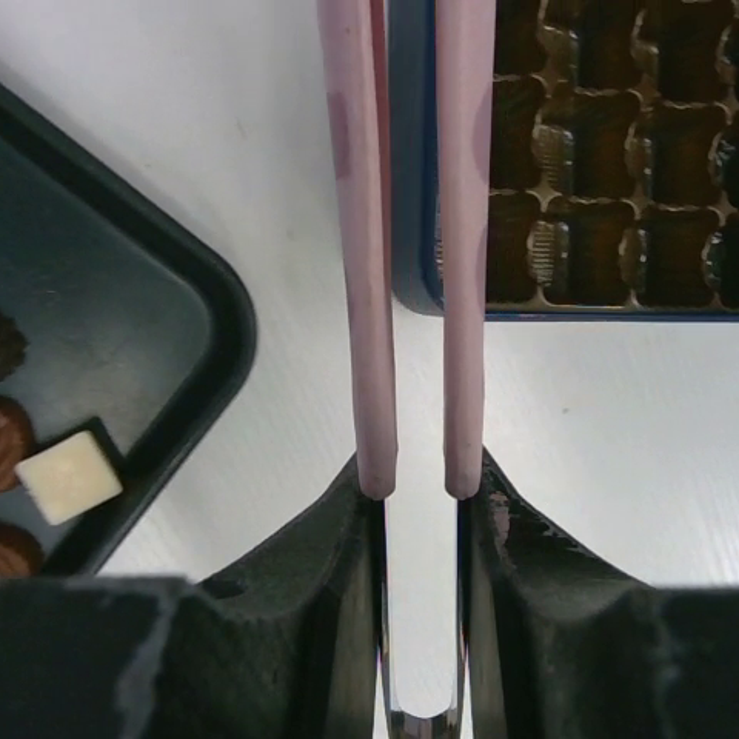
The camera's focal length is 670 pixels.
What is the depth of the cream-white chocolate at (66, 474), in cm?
24.9
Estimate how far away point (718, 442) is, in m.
0.36
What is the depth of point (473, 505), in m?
0.10
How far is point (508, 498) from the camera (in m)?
0.11
